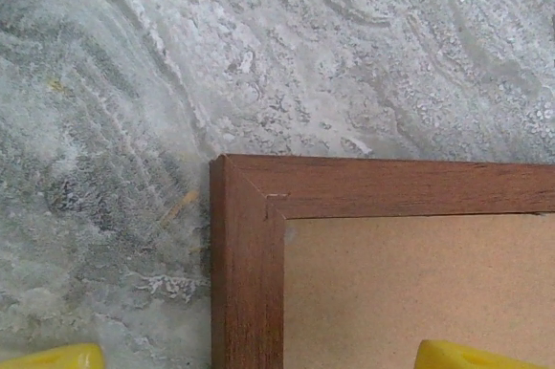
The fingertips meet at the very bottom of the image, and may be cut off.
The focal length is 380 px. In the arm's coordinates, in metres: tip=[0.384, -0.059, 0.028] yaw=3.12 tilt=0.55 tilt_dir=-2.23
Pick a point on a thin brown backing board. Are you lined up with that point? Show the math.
Thin brown backing board: at (377, 286)
Going straight down, the gripper lands at: (242, 344)
Gap right in the picture ≈ 0.040 m
Gap up in the picture ≈ 0.015 m
Picture right, in the arm's axes = (cos(yaw), sin(yaw)) = (cos(3.12), sin(3.12)) = (-1.000, 0.022)
Picture up, in the arm's axes = (-sin(yaw), cos(yaw)) = (-0.022, -1.000)
Move = gap right * picture right + gap up * picture up = 0.040 * (-1.000, 0.022) + 0.015 * (-0.022, -1.000) = (-0.040, -0.014) m
Target = tip + move = (0.384, -0.059) + (-0.040, -0.014) = (0.344, -0.073) m
Distance to move = sqrt((-0.040)^2 + (-0.014)^2) = 0.042 m
Lined up (within 0.02 m)? 0.042 >= 0.02, so no
